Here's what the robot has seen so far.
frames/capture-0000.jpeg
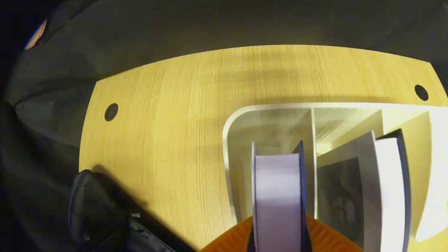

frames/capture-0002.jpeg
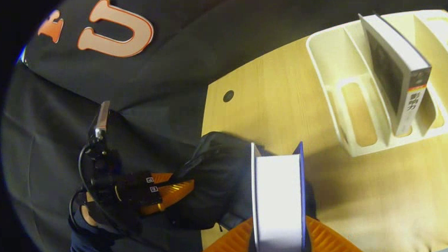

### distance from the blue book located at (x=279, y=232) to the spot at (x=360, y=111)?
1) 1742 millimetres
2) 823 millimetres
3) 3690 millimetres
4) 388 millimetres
4)

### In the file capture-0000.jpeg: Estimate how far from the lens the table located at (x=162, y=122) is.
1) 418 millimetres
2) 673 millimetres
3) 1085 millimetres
1)

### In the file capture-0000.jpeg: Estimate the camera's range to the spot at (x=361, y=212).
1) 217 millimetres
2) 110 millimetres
2)

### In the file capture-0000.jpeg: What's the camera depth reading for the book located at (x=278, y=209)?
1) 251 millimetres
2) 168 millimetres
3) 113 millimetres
3)

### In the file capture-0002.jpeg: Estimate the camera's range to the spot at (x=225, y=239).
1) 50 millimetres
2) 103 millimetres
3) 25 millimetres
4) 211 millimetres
2)

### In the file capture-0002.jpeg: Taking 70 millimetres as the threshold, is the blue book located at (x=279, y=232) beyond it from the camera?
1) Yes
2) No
1)

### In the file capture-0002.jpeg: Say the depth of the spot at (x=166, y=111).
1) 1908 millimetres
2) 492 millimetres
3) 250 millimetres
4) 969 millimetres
4)

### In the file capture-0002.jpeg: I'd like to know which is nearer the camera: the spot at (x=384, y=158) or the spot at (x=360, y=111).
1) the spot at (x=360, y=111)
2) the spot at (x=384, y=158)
2)

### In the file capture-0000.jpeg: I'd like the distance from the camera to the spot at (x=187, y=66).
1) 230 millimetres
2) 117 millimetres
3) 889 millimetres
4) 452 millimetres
4)

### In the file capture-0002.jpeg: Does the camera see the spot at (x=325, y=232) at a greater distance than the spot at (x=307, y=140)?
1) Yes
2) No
2)

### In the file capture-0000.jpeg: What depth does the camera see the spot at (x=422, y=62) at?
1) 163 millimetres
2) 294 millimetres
2)

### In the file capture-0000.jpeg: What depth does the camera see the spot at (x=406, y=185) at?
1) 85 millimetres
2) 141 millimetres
1)

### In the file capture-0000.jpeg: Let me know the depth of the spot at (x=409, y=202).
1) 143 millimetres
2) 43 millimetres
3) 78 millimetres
3)

